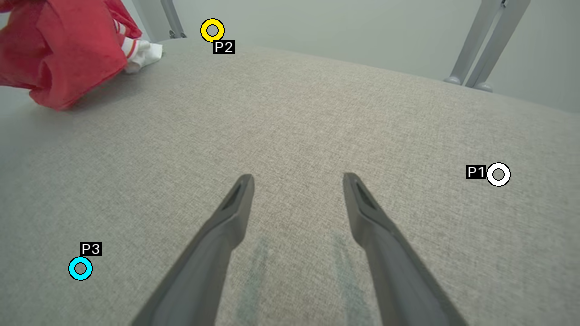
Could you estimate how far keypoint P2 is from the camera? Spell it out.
Eighty-two centimetres
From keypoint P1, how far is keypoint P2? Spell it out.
Ninety-three centimetres
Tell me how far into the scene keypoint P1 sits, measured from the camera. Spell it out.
Seventeen centimetres
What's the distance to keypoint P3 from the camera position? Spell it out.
Fifteen centimetres
